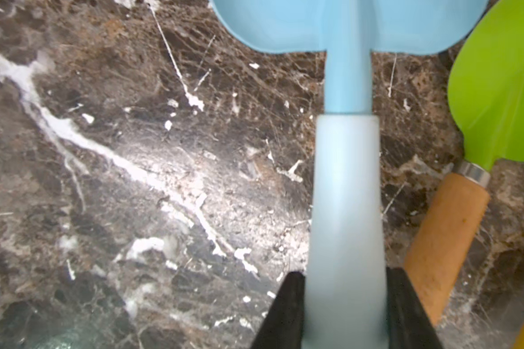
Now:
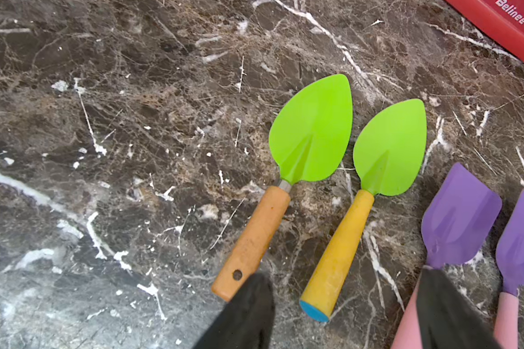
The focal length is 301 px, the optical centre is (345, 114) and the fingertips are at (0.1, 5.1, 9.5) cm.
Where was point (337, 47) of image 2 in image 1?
out of view
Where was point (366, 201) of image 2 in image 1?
out of view
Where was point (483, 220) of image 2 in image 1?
out of view
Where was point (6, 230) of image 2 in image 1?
[106, 211]
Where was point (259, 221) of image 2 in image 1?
[443, 242]
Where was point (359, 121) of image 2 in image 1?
out of view
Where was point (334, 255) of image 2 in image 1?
out of view
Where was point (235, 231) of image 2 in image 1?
[393, 231]
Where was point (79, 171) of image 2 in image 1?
[174, 134]
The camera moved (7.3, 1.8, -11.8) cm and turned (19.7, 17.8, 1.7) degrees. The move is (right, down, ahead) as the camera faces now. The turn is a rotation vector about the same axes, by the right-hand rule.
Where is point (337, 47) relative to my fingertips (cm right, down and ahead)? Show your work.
Same point in image 1: out of view, so can't triangulate
Estimated depth ≈ 33.1 cm
Right of the camera ≈ -0.9 cm
Down from the camera ≈ -6.9 cm
From the fingertips = (right, down, depth) - fingertips = (-0.9, -6.9, 33.1) - (0.1, 5.1, 9.5) = (-1.0, -12.0, 23.6) cm
Would the fingertips close on that exact spot? no
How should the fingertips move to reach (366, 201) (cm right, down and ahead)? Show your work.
Same point in image 1: out of view, so can't triangulate
Estimated depth ≈ 27.7 cm
Right of the camera ≈ 1.9 cm
Down from the camera ≈ 7.4 cm
From the fingertips = (right, down, depth) - fingertips = (1.9, 7.4, 27.7) - (0.1, 5.1, 9.5) = (1.8, 2.3, 18.2) cm
Would the fingertips close on that exact spot? no
